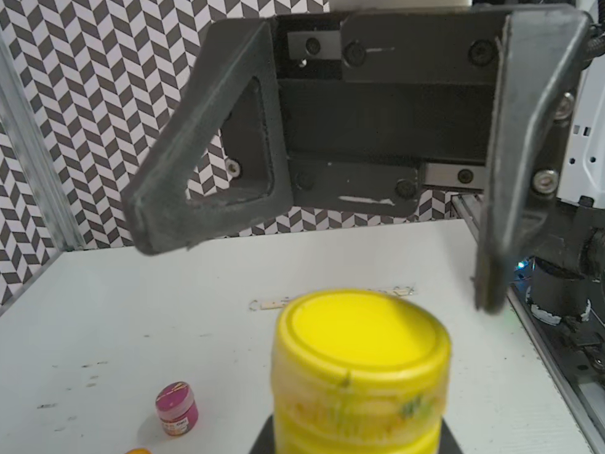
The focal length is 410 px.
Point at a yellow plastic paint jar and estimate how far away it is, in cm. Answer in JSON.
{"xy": [360, 348], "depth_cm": 7.8}
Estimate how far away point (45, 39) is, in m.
0.64
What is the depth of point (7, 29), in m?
0.63
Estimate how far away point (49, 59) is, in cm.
65.3
